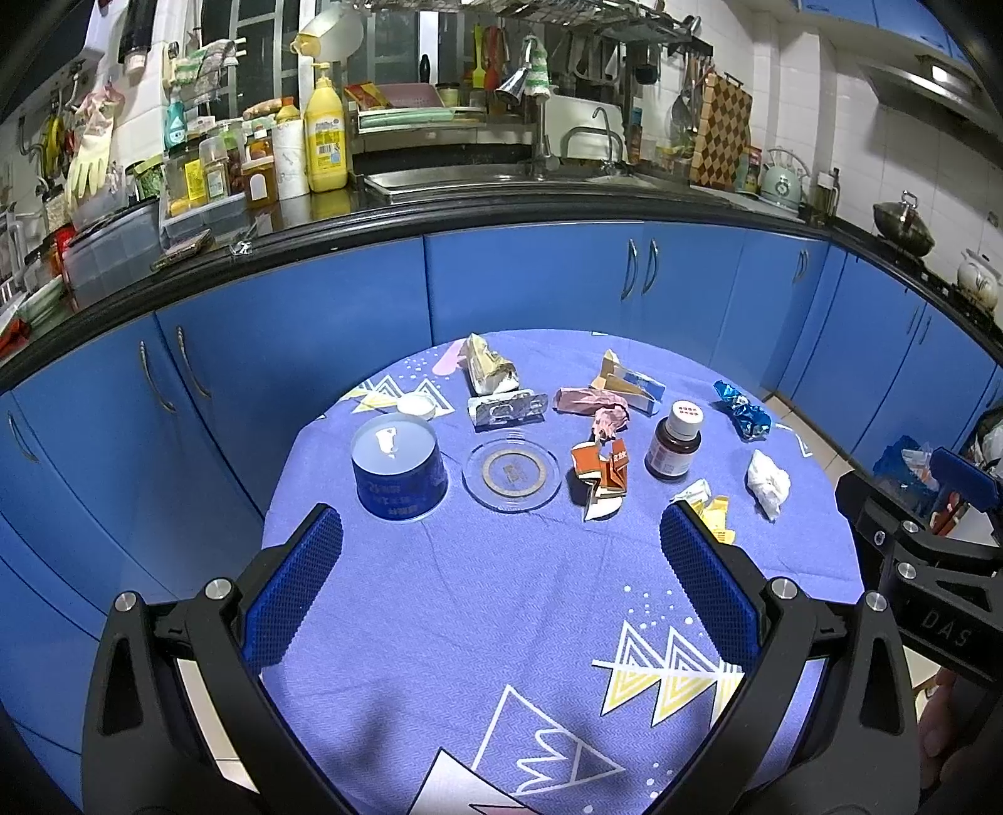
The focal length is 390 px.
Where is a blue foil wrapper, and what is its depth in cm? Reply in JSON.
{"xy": [753, 422], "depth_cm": 36.6}
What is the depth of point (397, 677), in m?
0.195
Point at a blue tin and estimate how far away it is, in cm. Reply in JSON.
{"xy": [402, 479], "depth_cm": 27.2}
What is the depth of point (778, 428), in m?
0.387
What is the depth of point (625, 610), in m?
0.236
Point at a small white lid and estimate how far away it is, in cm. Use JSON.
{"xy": [684, 417], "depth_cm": 29.8}
